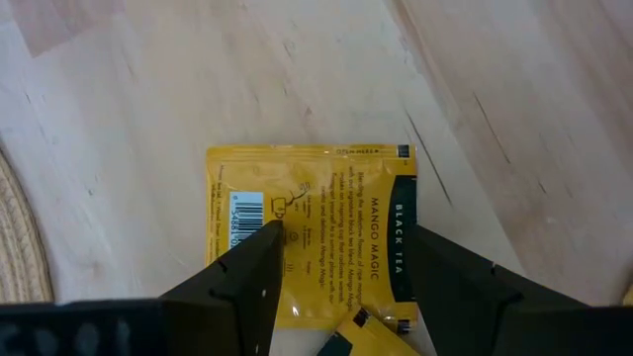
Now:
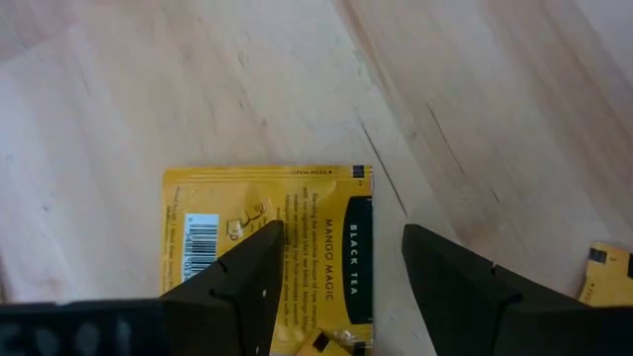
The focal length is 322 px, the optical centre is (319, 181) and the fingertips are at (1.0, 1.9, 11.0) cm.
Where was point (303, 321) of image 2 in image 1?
[348, 299]
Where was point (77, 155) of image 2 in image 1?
[120, 140]
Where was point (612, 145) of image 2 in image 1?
out of view
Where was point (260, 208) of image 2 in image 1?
[304, 186]
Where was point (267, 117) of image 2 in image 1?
[311, 104]
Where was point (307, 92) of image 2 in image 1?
[352, 79]
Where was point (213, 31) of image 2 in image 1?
[258, 19]
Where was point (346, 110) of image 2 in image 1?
[391, 98]
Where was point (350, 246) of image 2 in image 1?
[395, 226]
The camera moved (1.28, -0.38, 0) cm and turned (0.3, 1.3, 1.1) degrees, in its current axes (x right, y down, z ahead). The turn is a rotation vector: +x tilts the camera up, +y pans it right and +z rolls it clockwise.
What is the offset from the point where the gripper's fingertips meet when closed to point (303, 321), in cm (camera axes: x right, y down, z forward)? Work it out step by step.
Same point in image 1: (348, 299)
Lens distortion: small
With the camera's turn undone = (348, 299) rotated by (-0.3, -1.3, -1.1) degrees = (343, 300)
Disparity in x = 343 - 303 = 40 px
Pixels from centre = 343 - 319 = 24 px
Depth = (focal length · move right - pixels from centre · move ahead) / disparity = (322 · 1.28 - 24 · 0) / 40 = (412.16 - 0) / 40 = 412.16 / 40 = 10.3 cm
Right of the camera = (x - centre x) · depth / focal length = (303 - 319) · 10.3 / 322 = -0.5 cm
Down from the camera = (y - centre y) · depth / focal length = (321 - 181) · 10.3 / 322 = 4.5 cm
Offset = (right, down, depth) - fingertips = (-0.5, 4.5, 10.3) - (1.0, 1.9, 11.0) = (-1.5, 2.6, -0.7) cm
Between the fingers? no
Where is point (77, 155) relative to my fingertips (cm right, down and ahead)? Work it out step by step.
Same point in image 1: (120, 140)
Lens distortion: small
With the camera's turn undone = (120, 140) rotated by (-0.3, -1.3, -1.1) degrees = (109, 145)
Disparity in x = 109 - 77 = 32 px
Pixels from centre = 109 - 319 = -210 px
Depth = (focal length · move right - pixels from centre · move ahead) / disparity = (322 · 1.28 - (-210) · 0) / 32 = (412.16 - 0) / 32 = 412.16 / 32 = 12.9 cm
Right of the camera = (x - centre x) · depth / focal length = (77 - 319) · 12.9 / 322 = -9.7 cm
Down from the camera = (y - centre y) · depth / focal length = (155 - 181) · 12.9 / 322 = -1.0 cm
Offset = (right, down, depth) - fingertips = (-9.7, -1.0, 12.9) - (1.0, 1.9, 11.0) = (-10.7, -2.9, 1.9) cm
Between the fingers? no
